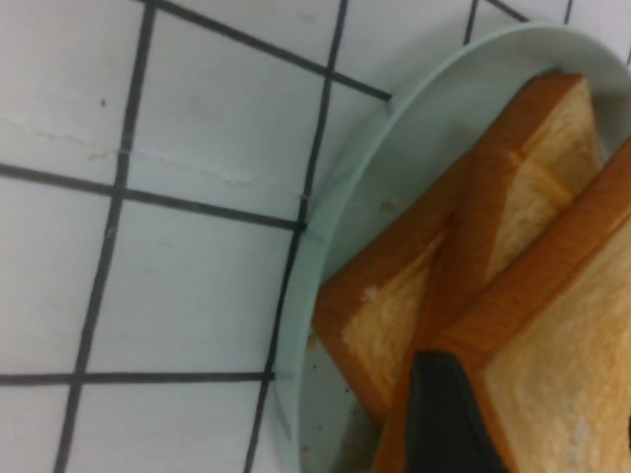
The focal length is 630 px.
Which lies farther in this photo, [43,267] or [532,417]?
[532,417]

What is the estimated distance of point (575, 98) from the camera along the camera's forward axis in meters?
0.190

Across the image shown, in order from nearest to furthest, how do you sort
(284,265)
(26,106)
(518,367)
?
1. (26,106)
2. (518,367)
3. (284,265)

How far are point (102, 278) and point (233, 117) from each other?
0.151 ft

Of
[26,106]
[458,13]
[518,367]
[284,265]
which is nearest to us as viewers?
[26,106]

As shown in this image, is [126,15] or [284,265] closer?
[126,15]

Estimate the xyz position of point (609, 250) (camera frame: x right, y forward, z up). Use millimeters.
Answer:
(71, 153, -3)

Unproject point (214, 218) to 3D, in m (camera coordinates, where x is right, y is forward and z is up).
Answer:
(-0.023, 0.144, 0.004)

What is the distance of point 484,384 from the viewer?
13.0 cm

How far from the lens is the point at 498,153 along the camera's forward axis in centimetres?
16.0

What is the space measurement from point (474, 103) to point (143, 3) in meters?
0.101

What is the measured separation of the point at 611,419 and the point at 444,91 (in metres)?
0.098

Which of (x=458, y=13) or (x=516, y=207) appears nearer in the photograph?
(x=516, y=207)

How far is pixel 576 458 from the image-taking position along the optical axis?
158 millimetres

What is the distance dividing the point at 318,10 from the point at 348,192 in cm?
4.7

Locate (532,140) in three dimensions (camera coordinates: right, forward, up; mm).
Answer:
(61, 179, 27)

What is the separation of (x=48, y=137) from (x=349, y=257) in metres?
0.079

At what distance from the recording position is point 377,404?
0.164m

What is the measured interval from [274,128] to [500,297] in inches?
2.59

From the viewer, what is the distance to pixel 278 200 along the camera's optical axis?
0.508ft

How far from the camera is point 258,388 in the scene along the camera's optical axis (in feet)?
0.525

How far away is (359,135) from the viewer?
16.5 cm

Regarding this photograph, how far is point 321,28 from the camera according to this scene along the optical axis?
15.6cm
